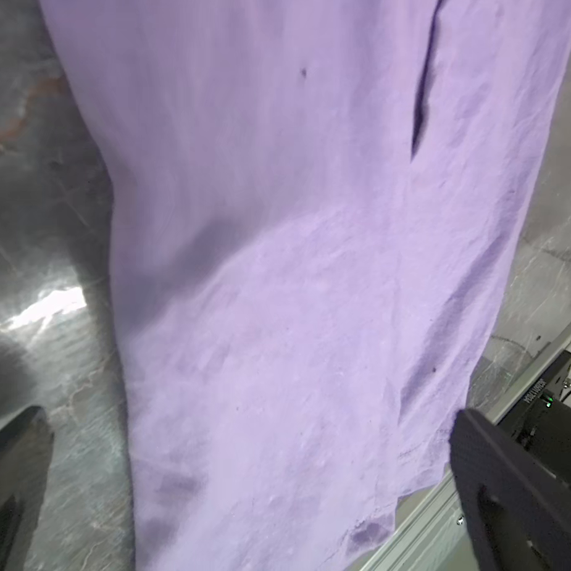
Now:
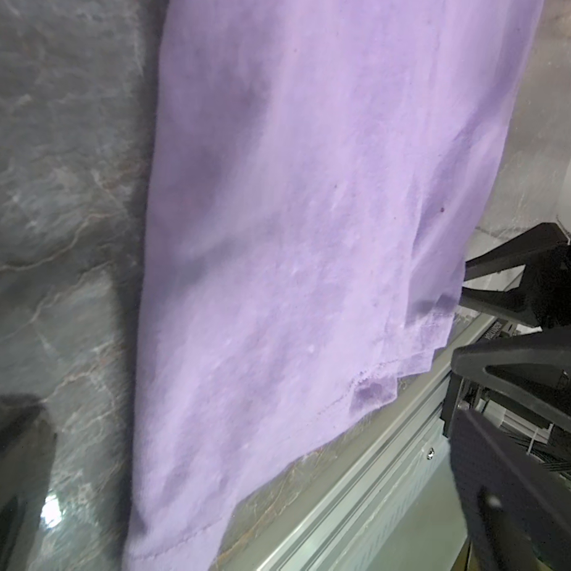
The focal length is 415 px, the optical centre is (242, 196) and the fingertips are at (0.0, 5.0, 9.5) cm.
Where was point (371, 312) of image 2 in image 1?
[358, 484]
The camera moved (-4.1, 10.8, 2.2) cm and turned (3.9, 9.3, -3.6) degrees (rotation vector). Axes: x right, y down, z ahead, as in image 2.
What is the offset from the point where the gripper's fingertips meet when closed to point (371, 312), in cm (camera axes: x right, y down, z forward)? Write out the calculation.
In image 1: (358, 484)
Lens distortion: small
Corrected for the turn = (358, 484) rotated by (-3.9, -9.3, 3.6) degrees = (273, 524)
Parallax in y = 524 - 312 = 212 px
Pixels from centre = 524 - 196 = 328 px
Depth = (focal length * move down - pixels from centre * move ahead) / parallax = (415 * 10.8 - 328 * 2.2) / 212 = (4482 - 721.6) / 212 = 3760.4 / 212 = 17.7 cm
Right of the camera ~ 5.5 cm
Down from the camera ~ 4.6 cm
Offset = (right, down, depth) - fingertips = (5.5, 4.6, 17.7) - (0.0, 5.0, 9.5) = (5.5, -0.4, 8.2) cm
Would the fingertips close on that exact spot? no
